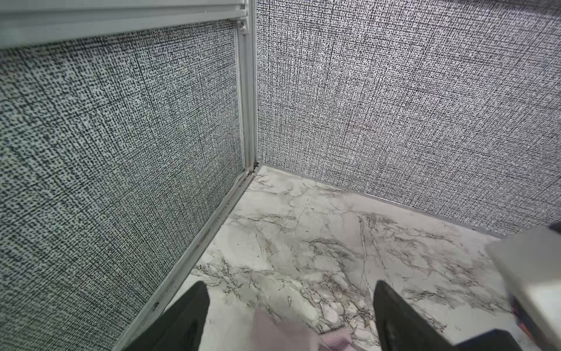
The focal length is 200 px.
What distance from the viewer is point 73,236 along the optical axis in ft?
0.82

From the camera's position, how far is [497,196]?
1.728 feet

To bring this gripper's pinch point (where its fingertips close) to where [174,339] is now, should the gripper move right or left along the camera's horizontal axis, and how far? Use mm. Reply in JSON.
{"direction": "left", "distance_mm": 39}

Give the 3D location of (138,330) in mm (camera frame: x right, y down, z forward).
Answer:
(-281, 261, 363)

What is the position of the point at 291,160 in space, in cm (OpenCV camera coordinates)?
(1.2, -6.2, 66.6)

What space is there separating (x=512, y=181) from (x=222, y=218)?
74.3cm

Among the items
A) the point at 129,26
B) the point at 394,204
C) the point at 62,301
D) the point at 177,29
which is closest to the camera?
the point at 129,26

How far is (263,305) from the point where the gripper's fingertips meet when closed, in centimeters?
33.1

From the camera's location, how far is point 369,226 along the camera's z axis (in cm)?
52.7

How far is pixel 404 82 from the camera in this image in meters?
0.44

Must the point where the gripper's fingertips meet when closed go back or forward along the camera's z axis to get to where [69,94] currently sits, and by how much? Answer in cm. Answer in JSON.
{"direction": "forward", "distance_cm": 11.9}

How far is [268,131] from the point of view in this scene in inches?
24.71

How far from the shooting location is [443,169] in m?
0.53

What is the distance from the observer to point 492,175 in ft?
1.65

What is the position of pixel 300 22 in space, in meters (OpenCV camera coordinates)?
(0.027, -0.328, 0.434)

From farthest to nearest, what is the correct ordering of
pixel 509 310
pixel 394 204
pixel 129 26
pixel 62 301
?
pixel 394 204 → pixel 509 310 → pixel 62 301 → pixel 129 26

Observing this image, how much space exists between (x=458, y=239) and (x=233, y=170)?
0.67 metres

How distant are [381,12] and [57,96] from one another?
0.52m

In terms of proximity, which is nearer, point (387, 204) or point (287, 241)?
point (287, 241)

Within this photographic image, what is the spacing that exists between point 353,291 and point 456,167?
0.41 m

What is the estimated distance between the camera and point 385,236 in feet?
1.68

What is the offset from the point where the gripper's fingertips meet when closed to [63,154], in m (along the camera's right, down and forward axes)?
(-0.255, -0.078, 0.128)

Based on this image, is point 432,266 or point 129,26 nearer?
point 129,26

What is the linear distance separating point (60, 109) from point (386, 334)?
338 millimetres

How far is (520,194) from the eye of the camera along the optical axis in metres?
0.51

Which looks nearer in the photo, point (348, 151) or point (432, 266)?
point (432, 266)

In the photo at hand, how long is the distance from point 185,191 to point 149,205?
8.8 centimetres
